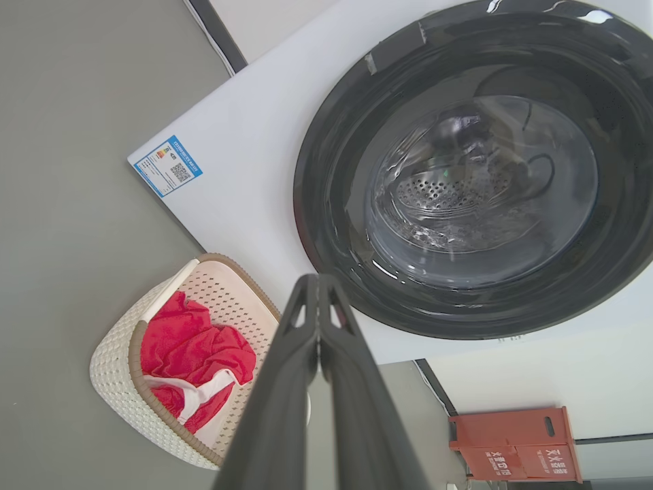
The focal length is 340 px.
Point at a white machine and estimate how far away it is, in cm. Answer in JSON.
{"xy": [215, 164], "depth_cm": 55.4}
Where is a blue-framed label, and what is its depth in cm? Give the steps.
Pixel: (167, 167)
Endpoints: (154, 150), (180, 186)
Size in pixels = √((180 - 154)² + (186 - 150)²) = 44 px
True size ≈ 7.3 cm
Distance = focal length × true size / size in pixels = 340 × 7.3 / 44 = 56.4 cm
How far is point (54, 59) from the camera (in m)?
0.549
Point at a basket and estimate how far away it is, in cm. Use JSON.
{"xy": [215, 283], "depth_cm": 58.3}
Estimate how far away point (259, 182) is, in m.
0.552
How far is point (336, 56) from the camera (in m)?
0.411
